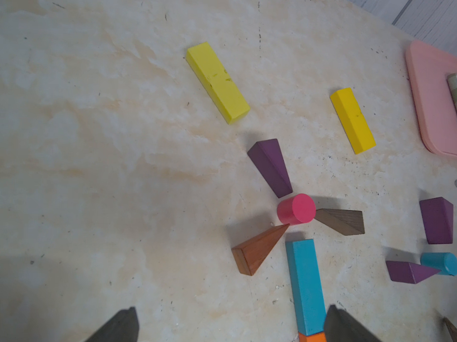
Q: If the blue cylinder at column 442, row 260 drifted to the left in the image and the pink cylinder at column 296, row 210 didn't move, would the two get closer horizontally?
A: yes
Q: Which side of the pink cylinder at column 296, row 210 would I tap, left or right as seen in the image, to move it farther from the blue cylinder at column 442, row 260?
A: right
